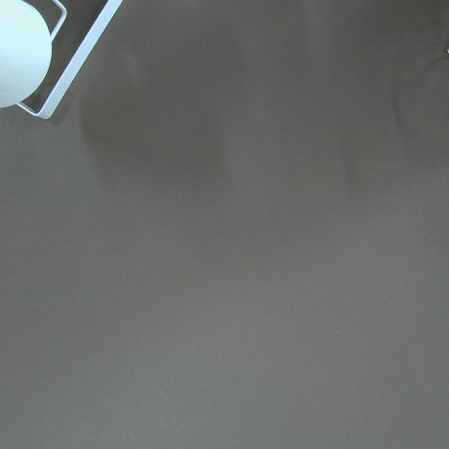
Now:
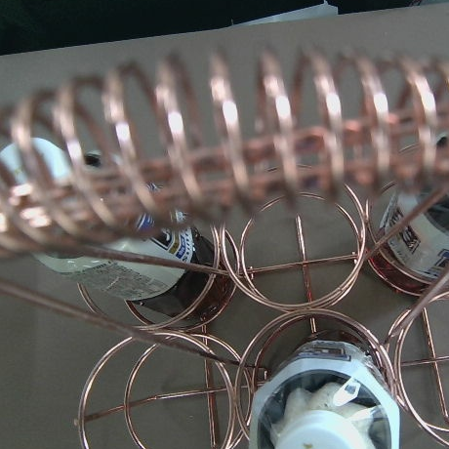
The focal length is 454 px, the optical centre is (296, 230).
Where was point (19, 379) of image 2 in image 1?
[293, 55]
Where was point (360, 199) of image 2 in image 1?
out of view
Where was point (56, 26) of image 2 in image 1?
out of view
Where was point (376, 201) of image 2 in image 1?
out of view
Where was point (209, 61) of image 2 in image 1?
out of view
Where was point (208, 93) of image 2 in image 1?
out of view
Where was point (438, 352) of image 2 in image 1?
out of view
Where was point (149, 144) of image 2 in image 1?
out of view
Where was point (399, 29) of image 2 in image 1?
out of view
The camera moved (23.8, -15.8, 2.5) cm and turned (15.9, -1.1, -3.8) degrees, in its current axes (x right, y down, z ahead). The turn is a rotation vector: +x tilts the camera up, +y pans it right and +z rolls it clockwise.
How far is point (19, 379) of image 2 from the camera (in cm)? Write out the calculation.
Match in image 1: (293, 55)
Lens distortion: small
With the camera's turn undone = (293, 55) rotated by (-15.9, 1.1, 3.8) degrees = (309, 189)
Disparity in x = 309 − 19 = 290 px
Pixels from centre = 309 − 296 = 13 px
Depth = (focal length × move right − pixels from centre × move ahead) / disparity = (454 × 23.8 − 13 × 2.5) / 290 = (10805.2 − 32.5) / 290 = 10772.7 / 290 = 37.1 cm
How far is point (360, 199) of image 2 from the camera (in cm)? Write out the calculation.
Match in image 1: out of view, so can't triangulate
Estimated depth ≈ 38.7 cm
